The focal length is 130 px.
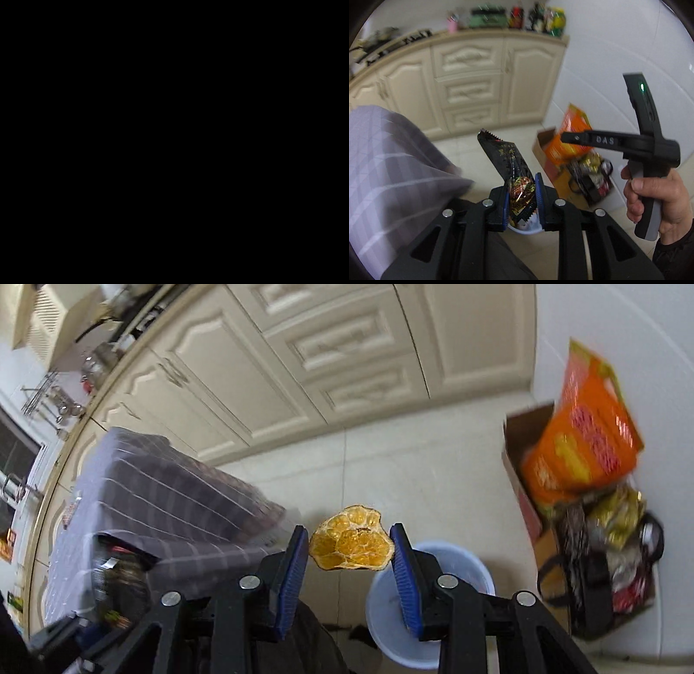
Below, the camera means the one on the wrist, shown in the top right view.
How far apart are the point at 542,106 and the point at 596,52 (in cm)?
63.0

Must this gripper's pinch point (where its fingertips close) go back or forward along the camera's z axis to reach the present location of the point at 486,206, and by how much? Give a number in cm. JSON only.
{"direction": "back", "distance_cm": 5.5}

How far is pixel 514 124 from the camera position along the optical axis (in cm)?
112.1

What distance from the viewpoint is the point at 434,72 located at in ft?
1.769

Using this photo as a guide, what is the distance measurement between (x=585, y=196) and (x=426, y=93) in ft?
3.513

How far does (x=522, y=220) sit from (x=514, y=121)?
1026 mm

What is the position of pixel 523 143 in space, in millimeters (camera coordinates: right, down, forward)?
(11, -3, 1072)

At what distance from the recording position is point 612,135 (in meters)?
0.111

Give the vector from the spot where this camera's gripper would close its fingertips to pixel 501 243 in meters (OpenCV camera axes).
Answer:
(-0.048, 0.184, 0.099)

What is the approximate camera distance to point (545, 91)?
0.940 m

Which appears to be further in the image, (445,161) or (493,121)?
(493,121)

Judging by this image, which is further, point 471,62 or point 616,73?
point 471,62

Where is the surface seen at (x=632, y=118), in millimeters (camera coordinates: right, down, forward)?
(499, -114, 436)

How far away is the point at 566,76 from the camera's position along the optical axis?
2.560 feet

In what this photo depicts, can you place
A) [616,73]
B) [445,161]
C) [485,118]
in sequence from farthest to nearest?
[485,118]
[616,73]
[445,161]

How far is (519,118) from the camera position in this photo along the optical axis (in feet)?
3.547

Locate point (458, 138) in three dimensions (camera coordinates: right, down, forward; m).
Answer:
(-0.518, -0.042, 0.995)

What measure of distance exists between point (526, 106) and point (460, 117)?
50.5 cm

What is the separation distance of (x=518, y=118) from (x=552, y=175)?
1.772 feet

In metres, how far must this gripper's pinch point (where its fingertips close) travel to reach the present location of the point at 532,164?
0.843

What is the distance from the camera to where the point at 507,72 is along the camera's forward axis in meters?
0.727

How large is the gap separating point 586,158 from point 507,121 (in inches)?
26.28

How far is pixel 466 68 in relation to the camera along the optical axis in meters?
0.613

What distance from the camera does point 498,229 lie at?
6.7 centimetres

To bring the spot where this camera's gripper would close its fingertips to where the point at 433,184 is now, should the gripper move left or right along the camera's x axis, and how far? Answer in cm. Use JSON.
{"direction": "left", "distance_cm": 11.9}

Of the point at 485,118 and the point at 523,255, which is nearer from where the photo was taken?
the point at 523,255

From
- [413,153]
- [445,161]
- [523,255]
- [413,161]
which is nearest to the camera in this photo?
[413,161]
